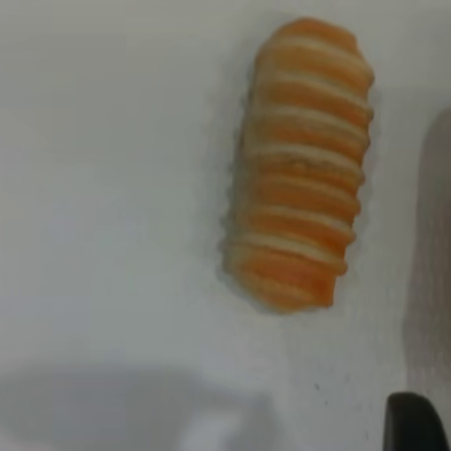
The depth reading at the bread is 0.330 metres.
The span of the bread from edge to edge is 0.060 metres.
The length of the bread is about 0.146 metres.
